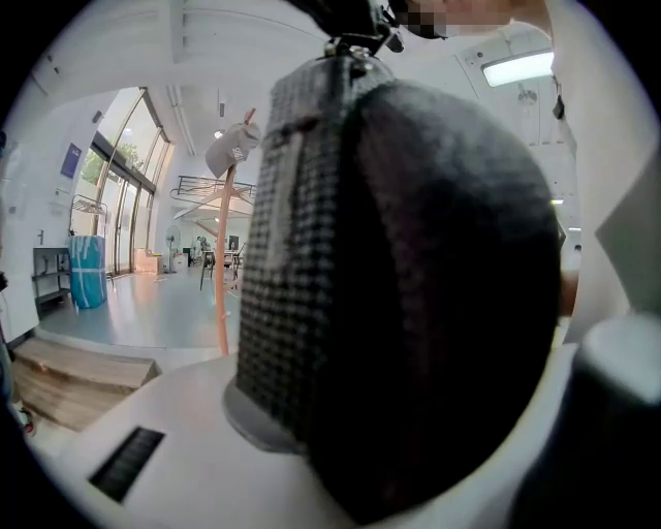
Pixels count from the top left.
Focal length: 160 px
I need to know if the grey cap seen at [232, 148] is closer than 100 centimeters to the camera. Write 1 for yes and 0 for no.
1
how far away is the point at [219, 325] from the camera in this shot
Answer in cm.
51.5 centimeters
Give me the range from the camera to the point at [225, 203]. Answer in cm.
51.1 centimeters
Judging from the image, how far is the point at [225, 203] from the grey cap seen at [232, 148] in cm?
20.6 centimeters
